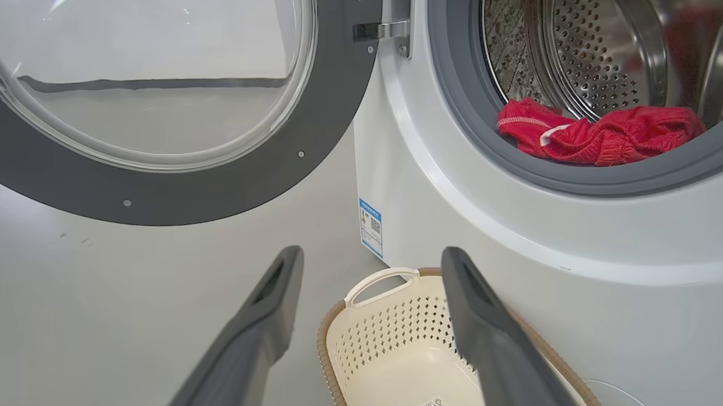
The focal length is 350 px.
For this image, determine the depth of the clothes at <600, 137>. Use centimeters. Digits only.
32.4
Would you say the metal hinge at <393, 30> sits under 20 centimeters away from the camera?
no
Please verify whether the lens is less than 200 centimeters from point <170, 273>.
yes
